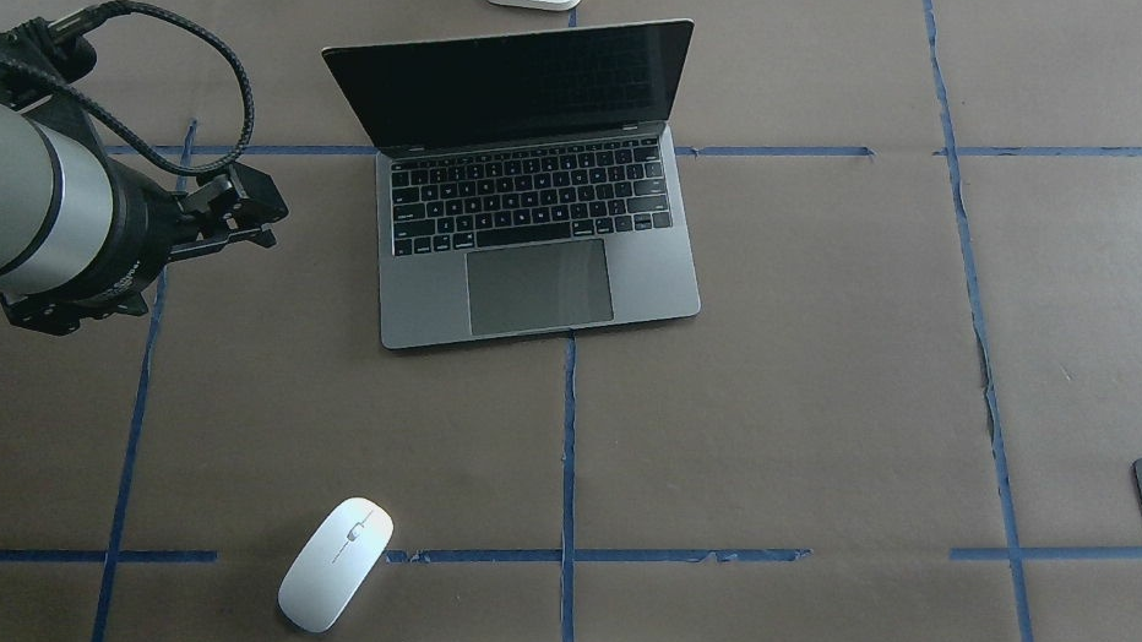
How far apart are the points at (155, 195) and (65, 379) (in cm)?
48.5
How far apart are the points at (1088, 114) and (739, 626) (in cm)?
64.8
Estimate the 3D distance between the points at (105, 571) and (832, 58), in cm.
86.6
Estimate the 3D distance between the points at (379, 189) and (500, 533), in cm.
35.9
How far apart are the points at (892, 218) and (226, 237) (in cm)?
64.2
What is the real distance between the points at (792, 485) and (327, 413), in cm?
43.4
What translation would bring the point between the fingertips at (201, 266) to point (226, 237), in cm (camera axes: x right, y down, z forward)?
4.2, -1.8, -6.1
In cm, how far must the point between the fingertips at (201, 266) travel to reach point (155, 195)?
13.9
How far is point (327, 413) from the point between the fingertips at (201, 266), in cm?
27.4
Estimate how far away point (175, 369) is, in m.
0.81
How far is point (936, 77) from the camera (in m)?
0.93
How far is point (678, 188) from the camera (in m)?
0.88
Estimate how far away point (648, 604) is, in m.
0.74
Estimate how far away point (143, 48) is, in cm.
93.4
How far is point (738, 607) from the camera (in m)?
0.74
